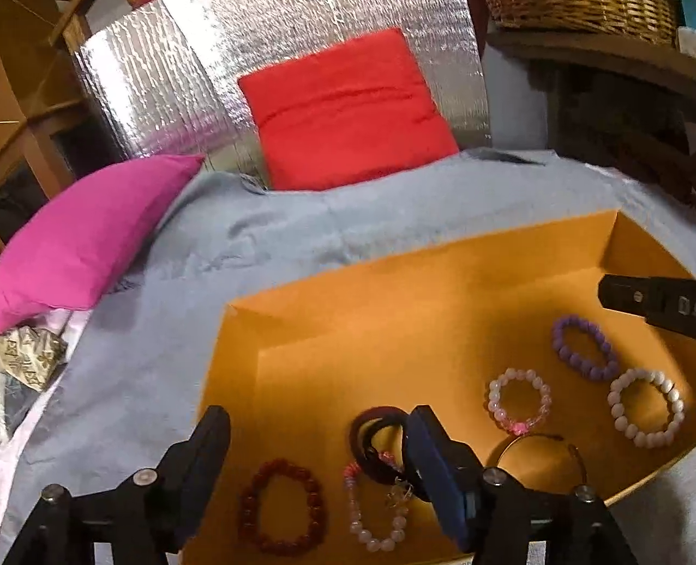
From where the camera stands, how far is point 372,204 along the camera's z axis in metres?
0.468

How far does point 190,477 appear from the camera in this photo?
0.068m

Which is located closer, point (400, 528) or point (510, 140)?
point (400, 528)

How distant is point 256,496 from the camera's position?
178 millimetres

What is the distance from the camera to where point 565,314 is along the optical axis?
0.761 ft

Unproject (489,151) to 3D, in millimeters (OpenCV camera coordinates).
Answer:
(259, -245, 543)

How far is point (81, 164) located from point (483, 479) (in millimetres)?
1087

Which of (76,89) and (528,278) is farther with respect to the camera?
(76,89)

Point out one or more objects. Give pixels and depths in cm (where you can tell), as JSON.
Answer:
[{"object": "red pillow", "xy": [345, 109], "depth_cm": 63.9}, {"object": "pink pillow", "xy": [88, 235], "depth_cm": 32.2}, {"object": "black ring", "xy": [374, 450]}, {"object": "purple bead bracelet", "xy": [584, 345]}, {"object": "dark red bead bracelet", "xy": [281, 506]}, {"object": "pink-white bracelet", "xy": [519, 406]}]

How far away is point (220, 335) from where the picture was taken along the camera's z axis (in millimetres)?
228

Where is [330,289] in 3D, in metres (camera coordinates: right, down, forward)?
(-0.013, 0.005, 0.255)

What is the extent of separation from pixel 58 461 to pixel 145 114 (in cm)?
82.2

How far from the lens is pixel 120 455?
22.3 centimetres

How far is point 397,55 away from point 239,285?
25.25 inches

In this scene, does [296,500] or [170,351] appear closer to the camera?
[296,500]

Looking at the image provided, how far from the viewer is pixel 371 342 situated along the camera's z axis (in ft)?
0.870

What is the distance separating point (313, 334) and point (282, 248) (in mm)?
176

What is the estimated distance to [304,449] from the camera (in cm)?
20.3
